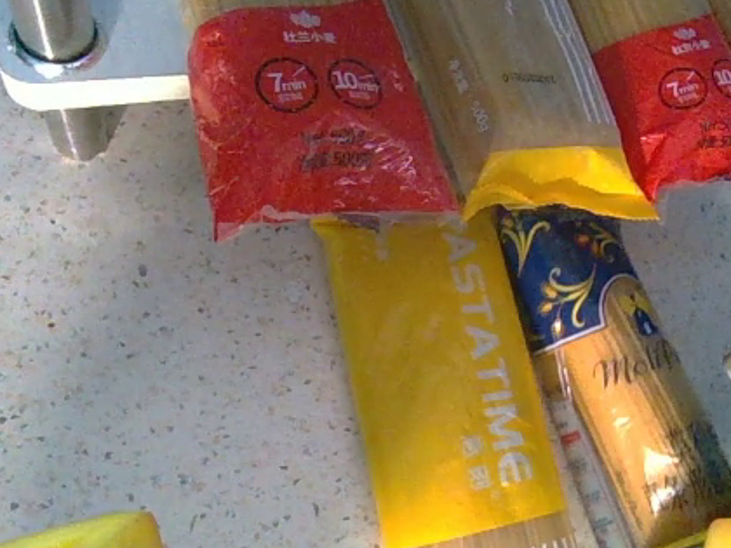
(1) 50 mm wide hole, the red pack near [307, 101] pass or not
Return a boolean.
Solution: false
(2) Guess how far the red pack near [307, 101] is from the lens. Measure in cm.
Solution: 22.6 cm
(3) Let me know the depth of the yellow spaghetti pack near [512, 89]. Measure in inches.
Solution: 10.2 in
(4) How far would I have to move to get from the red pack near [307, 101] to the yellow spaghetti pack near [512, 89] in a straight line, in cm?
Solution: 8.2 cm
